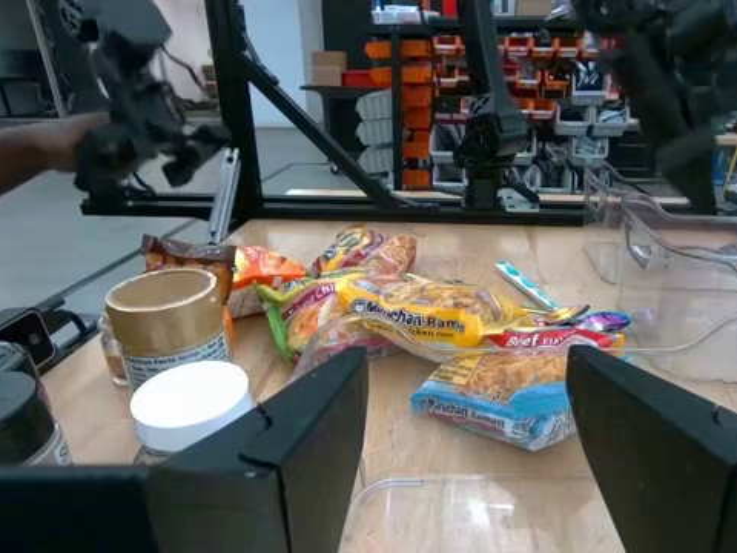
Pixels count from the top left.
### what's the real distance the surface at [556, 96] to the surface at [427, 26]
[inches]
About 29.1 inches

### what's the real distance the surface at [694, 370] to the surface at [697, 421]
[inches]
About 15.5 inches

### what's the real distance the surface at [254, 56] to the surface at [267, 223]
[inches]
About 9.4 inches

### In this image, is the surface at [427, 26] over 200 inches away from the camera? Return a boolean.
False

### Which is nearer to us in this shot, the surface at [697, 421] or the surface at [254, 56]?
The surface at [697, 421]

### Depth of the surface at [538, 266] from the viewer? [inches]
About 23.1 inches

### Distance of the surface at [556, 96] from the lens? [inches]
About 97.7 inches

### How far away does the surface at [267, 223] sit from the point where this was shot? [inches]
About 30.6 inches

